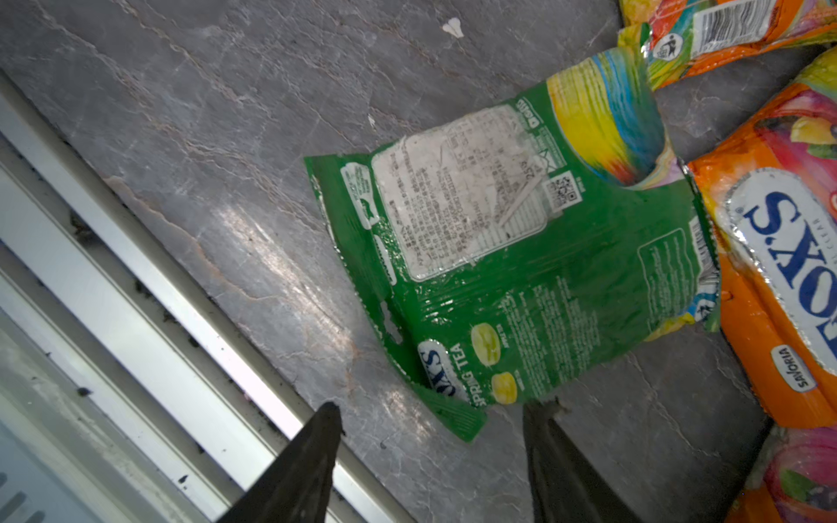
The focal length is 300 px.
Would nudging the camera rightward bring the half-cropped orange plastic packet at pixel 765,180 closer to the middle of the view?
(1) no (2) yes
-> 2
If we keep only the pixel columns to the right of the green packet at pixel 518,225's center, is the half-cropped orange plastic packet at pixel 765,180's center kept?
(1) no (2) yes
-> 2
